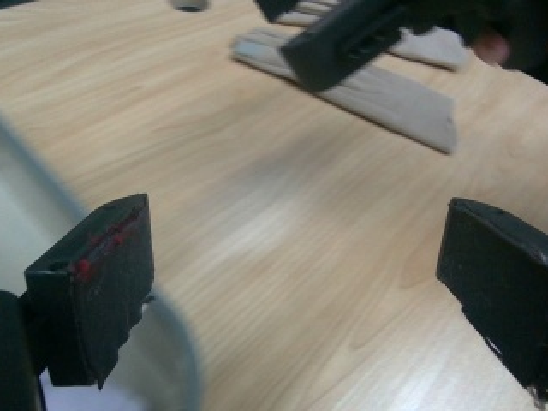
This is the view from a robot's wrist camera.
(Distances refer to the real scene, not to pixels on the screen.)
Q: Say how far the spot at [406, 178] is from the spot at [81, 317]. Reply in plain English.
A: Just about 11.8 inches.
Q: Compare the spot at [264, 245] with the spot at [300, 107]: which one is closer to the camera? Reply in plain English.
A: The nearer one is the spot at [264, 245].
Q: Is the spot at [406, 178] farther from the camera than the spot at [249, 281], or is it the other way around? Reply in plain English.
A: Farther: the spot at [406, 178]
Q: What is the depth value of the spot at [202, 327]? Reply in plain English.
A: That's 8.6 inches.
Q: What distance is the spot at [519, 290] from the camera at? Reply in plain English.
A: About 2.9 inches from the camera.
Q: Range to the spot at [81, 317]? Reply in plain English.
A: Maybe 2.5 inches.
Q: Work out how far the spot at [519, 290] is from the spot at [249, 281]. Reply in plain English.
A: Around 7.2 inches, point to point.
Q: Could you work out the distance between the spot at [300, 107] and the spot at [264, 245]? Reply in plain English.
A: I'd say 6.3 inches.
